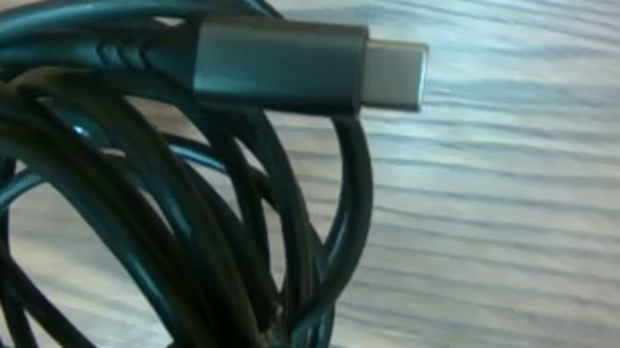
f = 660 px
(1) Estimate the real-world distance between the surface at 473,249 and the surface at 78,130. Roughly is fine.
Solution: 18 centimetres
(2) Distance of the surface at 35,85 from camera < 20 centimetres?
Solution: yes
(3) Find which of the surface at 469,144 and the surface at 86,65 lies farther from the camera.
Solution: the surface at 469,144
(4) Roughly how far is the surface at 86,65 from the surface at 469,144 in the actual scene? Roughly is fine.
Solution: 17 centimetres
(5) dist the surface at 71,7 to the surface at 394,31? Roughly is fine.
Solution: 16 centimetres
